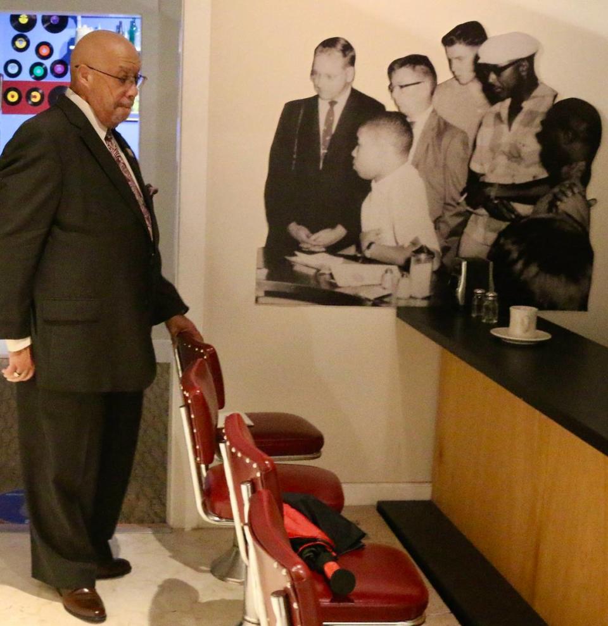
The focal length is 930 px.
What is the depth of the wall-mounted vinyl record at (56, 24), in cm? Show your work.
Edges: (41, 23), (68, 23)
Physical size ≈ 16.7 cm
Apparent size = 68 - 41 = 27 px
Depth = focal length * physical size / apparent size = 930 * 16.7 / 27 = 575.2 cm
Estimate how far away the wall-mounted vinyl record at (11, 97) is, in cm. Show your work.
Edges: (11, 86), (11, 105)
Physical size ≈ 12.1 cm
Apparent size = 105 - 86 = 19 px
Depth = focal length * physical size / apparent size = 930 * 12.1 / 19 = 592.3 cm
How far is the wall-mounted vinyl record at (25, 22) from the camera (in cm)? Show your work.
Edges: (9, 23), (36, 23)
Physical size ≈ 16.7 cm
Apparent size = 36 - 9 = 27 px
Depth = focal length * physical size / apparent size = 930 * 16.7 / 27 = 575.2 cm
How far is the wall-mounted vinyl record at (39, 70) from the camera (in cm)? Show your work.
Edges: (29, 71), (47, 71)
Physical size ≈ 11.8 cm
Apparent size = 47 - 29 = 18 px
Depth = focal length * physical size / apparent size = 930 * 11.8 / 18 = 609.7 cm
